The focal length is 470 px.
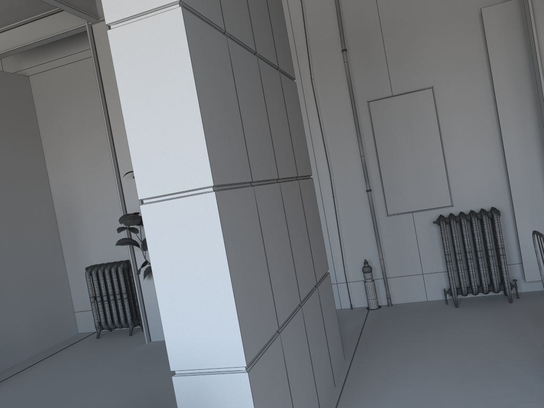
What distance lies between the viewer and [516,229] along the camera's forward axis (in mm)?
4883

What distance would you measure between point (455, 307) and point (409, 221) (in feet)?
3.43

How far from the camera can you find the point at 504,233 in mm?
5061

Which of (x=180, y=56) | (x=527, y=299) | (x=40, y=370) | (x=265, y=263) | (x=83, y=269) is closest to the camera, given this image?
(x=180, y=56)

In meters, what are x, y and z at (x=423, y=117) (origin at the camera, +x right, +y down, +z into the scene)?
(1.67, -0.96, 5.20)

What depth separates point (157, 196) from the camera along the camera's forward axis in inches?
85.5

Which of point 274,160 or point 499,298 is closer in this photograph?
point 274,160

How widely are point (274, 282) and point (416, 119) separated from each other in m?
3.32

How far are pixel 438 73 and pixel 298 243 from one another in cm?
300

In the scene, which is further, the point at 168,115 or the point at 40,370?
the point at 40,370

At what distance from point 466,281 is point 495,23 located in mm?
2727

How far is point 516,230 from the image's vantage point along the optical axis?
5.02 meters

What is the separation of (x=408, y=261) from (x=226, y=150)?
3691mm

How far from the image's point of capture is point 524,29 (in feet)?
15.4

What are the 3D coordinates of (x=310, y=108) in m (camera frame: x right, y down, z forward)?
(0.46, -1.13, 5.57)

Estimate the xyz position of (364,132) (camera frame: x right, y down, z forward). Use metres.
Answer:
(1.06, -0.83, 5.41)

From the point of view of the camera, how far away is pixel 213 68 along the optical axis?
2288 mm

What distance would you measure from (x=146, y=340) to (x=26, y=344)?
163 centimetres

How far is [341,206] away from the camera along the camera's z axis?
556 centimetres

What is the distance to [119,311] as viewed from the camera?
6187 mm

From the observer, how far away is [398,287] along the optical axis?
5.44 m

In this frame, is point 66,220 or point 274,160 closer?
point 274,160

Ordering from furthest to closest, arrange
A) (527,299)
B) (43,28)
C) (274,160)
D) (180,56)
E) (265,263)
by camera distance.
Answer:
(43,28)
(527,299)
(274,160)
(265,263)
(180,56)
